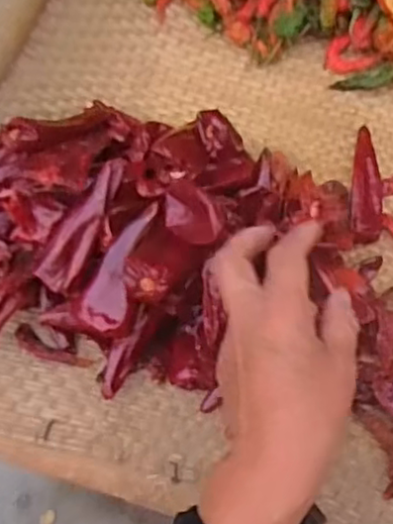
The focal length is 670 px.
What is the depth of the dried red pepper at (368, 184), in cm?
54.1
